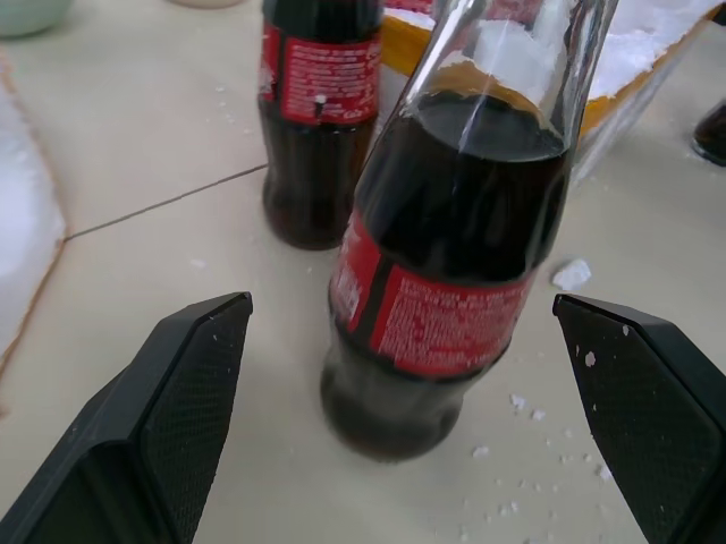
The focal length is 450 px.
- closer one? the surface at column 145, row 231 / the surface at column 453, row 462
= surface at column 453, row 462
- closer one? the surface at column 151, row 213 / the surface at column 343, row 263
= surface at column 343, row 263
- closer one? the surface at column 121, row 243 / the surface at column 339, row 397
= surface at column 339, row 397
